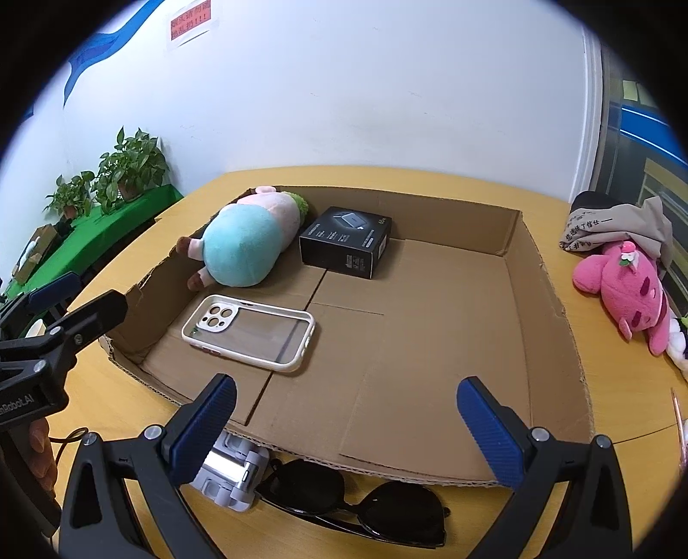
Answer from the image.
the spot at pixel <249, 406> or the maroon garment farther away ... Not found
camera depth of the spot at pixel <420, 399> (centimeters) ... 21.6
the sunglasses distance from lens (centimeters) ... 13.9
